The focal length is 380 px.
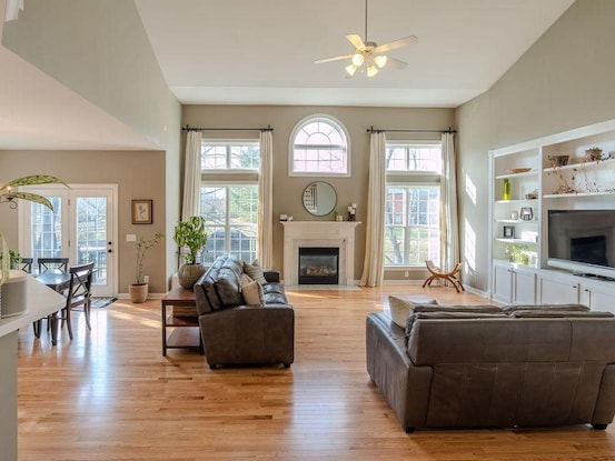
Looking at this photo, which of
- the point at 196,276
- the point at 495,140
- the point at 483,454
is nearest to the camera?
the point at 483,454

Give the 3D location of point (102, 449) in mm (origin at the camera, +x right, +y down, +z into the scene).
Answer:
(-1346, 1440, 2477)

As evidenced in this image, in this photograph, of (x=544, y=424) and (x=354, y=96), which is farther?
(x=354, y=96)

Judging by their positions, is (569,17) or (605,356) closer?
(605,356)

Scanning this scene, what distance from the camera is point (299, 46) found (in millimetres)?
6036

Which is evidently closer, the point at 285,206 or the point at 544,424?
the point at 544,424

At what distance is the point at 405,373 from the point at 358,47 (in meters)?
3.27

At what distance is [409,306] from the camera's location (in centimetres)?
300

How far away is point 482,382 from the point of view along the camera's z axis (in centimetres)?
257

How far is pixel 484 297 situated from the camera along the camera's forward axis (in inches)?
279

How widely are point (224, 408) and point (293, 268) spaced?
4975 millimetres

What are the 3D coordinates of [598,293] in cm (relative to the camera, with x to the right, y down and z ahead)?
(359, 78, 471)

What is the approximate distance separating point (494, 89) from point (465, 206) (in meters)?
2.29

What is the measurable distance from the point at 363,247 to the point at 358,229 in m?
0.40

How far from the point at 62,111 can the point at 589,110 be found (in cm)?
641

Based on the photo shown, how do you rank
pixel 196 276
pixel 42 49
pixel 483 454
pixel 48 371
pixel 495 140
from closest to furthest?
pixel 483 454, pixel 42 49, pixel 48 371, pixel 196 276, pixel 495 140

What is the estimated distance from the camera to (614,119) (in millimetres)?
4546

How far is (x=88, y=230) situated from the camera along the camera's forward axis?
6.64 metres

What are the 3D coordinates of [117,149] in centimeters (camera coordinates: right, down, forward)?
(-331, -142, 653)

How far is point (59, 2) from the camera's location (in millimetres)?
3331

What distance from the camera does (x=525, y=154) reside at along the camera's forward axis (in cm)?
642

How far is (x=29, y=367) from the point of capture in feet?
12.2

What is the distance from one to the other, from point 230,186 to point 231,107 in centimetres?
165
